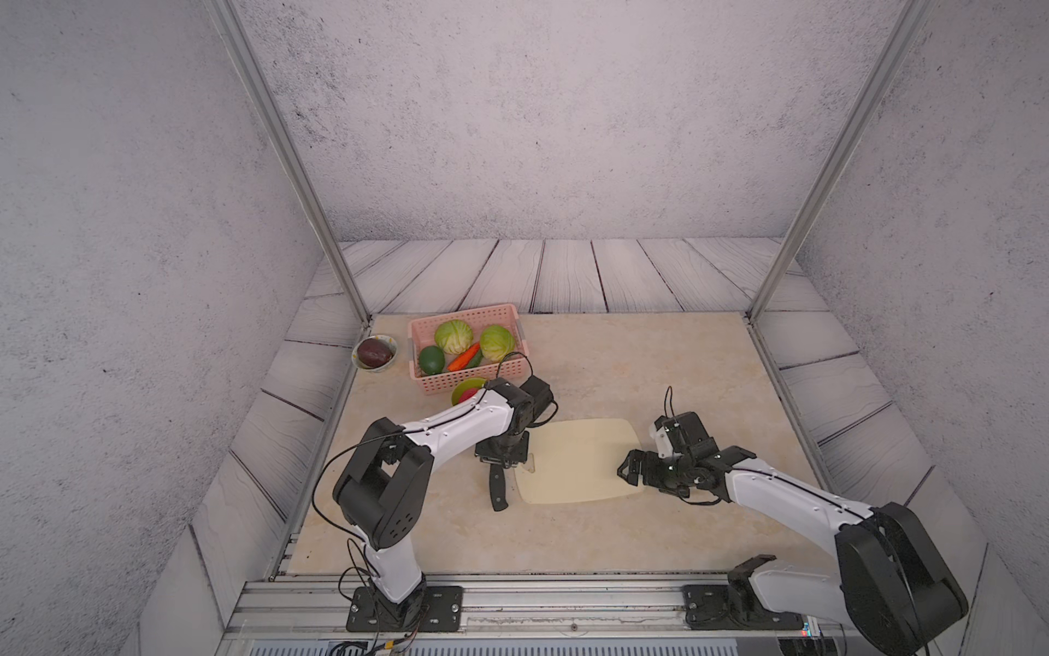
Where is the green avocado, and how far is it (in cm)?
(431, 360), 107.0 cm
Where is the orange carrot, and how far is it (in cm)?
(465, 356), 111.1 cm
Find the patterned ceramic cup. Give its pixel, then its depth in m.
(373, 353), 1.065 m
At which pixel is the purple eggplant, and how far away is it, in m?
(372, 352), 1.068 m
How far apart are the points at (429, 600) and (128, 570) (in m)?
0.435
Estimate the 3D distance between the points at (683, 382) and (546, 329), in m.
0.406
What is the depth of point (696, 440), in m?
0.698
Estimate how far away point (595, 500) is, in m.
0.874
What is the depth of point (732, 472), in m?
0.605
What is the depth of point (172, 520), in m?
0.617
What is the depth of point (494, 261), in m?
1.132
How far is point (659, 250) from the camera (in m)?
1.100
